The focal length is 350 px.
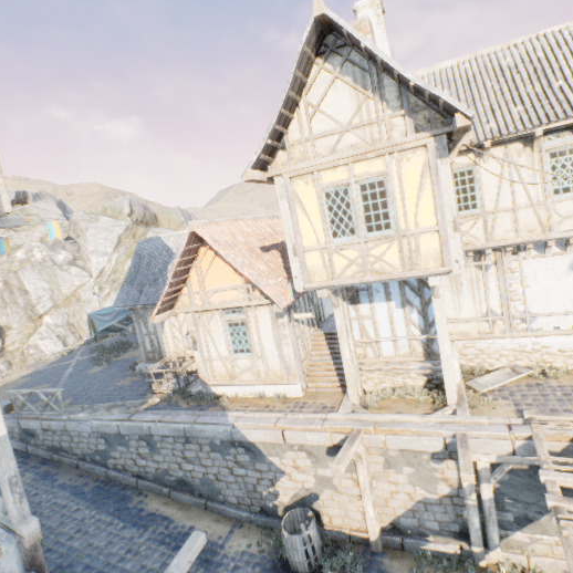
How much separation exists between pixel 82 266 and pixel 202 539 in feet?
118

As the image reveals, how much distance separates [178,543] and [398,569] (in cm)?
629

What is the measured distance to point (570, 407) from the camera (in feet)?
28.9

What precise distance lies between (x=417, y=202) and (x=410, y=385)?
5.92 metres

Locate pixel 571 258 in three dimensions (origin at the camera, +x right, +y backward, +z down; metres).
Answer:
(8.27, -9.97, -0.84)

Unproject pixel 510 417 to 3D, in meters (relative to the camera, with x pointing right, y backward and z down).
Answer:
(5.61, -8.91, 3.25)

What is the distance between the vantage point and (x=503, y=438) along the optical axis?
825 centimetres

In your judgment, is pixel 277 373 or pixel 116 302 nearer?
pixel 277 373

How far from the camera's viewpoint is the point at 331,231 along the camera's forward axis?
8.68 m

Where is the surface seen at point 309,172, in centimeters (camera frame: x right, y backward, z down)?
(57, -848, -282)

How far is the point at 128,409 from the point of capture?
1338 cm

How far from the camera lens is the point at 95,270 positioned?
3646cm

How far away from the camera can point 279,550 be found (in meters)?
10.5

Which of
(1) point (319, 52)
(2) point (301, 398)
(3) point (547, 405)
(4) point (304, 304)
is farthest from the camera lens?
(4) point (304, 304)

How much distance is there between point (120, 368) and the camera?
19259mm

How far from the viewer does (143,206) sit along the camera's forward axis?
4311 centimetres

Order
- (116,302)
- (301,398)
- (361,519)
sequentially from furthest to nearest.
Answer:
(116,302)
(301,398)
(361,519)

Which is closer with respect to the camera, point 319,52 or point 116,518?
point 319,52

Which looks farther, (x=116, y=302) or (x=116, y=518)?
(x=116, y=302)

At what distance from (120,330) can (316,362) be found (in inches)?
541

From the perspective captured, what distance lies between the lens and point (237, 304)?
12184 mm

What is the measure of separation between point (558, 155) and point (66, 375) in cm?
2353

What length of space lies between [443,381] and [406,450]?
8.17ft
